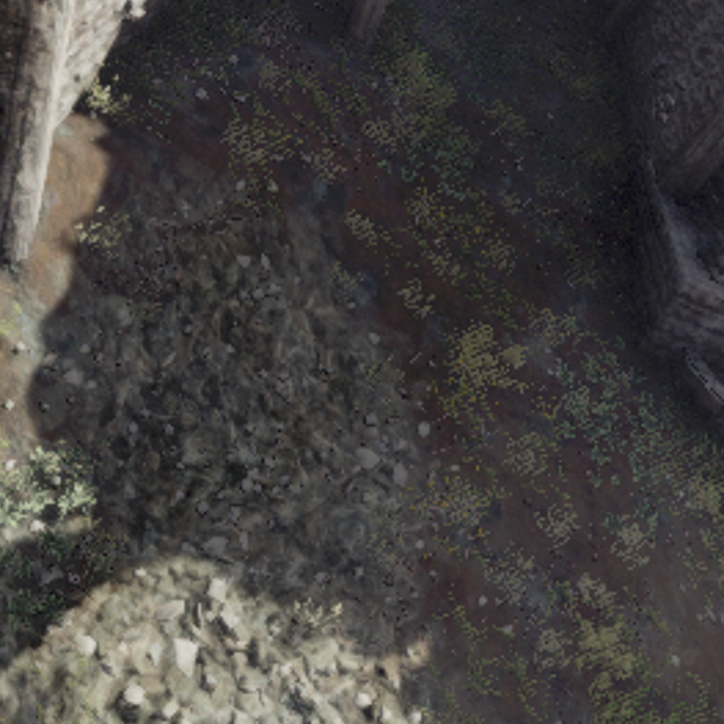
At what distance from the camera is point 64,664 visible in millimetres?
7153

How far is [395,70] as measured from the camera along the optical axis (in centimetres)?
1107

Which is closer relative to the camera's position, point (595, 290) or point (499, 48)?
point (595, 290)

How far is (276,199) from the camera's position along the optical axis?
9284 millimetres

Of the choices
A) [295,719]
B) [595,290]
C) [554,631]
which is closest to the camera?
[295,719]

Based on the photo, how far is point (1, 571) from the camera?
23.2ft

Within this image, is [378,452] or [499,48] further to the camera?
[499,48]

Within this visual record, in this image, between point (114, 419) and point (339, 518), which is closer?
point (114, 419)

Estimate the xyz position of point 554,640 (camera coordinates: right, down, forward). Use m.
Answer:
(1.77, 2.38, 8.56)

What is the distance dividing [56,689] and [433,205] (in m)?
6.58

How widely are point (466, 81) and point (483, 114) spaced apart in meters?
0.56

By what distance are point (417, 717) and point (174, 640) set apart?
81.2 inches

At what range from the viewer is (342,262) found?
9.86 m

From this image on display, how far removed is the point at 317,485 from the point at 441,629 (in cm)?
164

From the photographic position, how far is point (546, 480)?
9.69 metres

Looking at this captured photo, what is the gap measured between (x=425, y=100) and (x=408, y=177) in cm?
173

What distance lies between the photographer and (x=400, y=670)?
810 cm

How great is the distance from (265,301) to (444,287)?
8.10 ft

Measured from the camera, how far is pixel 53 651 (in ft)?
23.5

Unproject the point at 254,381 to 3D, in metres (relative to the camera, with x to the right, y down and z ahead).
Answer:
(-1.01, 0.10, 8.87)

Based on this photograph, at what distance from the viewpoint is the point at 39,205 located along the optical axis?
7.29m

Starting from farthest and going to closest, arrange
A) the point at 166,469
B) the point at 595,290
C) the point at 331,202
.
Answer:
the point at 595,290, the point at 331,202, the point at 166,469

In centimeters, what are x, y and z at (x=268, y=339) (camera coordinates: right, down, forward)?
(-91, -29, 903)
